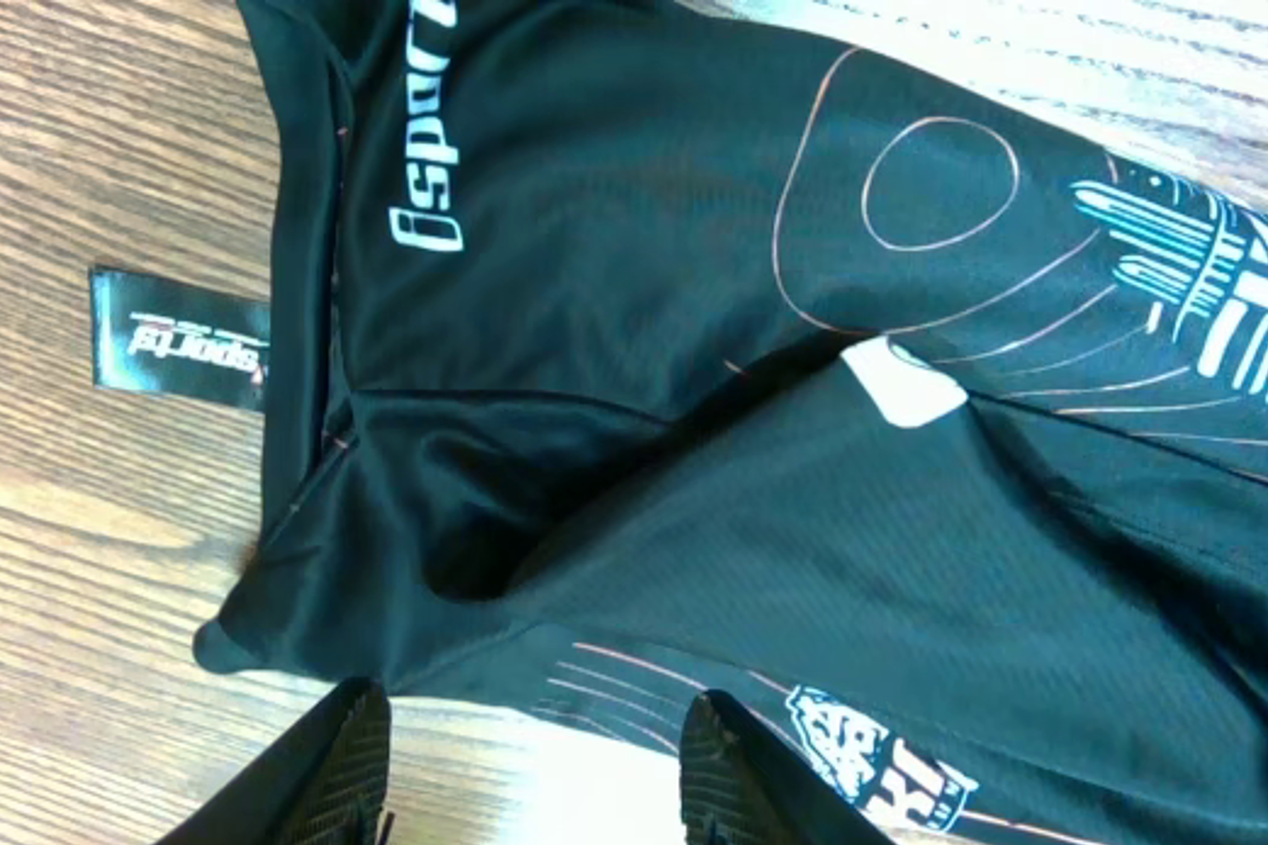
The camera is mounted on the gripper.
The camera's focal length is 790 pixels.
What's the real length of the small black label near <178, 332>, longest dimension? About 1.7 inches.
